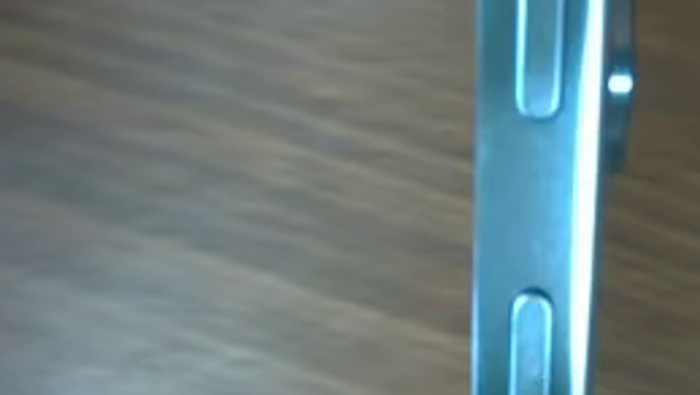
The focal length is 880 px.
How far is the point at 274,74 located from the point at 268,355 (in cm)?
4.3

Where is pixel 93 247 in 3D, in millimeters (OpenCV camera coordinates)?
(-38, 8, 144)

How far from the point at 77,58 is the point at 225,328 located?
0.045 m

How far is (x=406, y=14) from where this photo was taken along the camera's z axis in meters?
0.120

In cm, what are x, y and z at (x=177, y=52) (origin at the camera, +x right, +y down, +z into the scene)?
(-2.3, -2.0, 13.2)

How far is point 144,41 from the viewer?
0.438ft

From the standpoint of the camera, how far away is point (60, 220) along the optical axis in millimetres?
145

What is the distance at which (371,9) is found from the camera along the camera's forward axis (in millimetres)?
122

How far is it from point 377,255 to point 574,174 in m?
0.083

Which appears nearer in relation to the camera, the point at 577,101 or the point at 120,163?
the point at 577,101

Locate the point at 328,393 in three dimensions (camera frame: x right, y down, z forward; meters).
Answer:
(-0.003, 0.030, 0.137)

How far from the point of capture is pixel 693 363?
117 millimetres

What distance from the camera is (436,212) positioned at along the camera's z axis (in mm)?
125

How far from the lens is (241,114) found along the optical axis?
13.1 centimetres

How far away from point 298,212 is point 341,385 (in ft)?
0.090

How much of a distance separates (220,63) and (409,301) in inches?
1.69

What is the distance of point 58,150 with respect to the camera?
0.142m

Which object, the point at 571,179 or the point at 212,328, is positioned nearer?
the point at 571,179

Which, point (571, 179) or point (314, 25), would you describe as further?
point (314, 25)

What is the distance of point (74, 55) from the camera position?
138 millimetres

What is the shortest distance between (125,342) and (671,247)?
86mm
